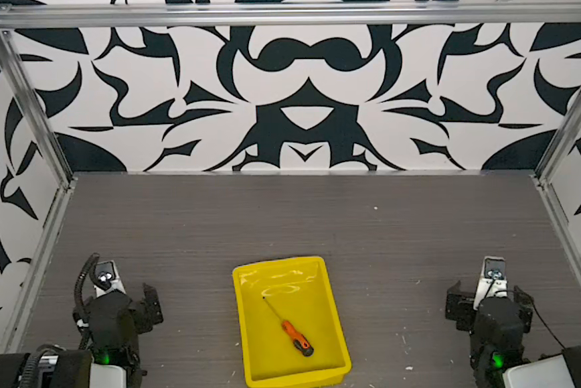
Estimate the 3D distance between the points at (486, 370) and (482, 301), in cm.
10.2
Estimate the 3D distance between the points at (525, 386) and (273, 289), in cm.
50.0
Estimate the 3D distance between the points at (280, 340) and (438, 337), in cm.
29.4
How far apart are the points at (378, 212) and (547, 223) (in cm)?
38.6
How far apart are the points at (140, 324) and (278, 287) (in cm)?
27.9
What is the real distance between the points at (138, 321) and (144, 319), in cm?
1.1
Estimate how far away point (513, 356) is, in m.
0.747
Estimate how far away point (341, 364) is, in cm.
85.8
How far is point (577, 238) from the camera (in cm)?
116.9
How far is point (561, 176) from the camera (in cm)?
124.7
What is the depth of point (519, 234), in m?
1.133
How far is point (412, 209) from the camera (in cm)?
119.6
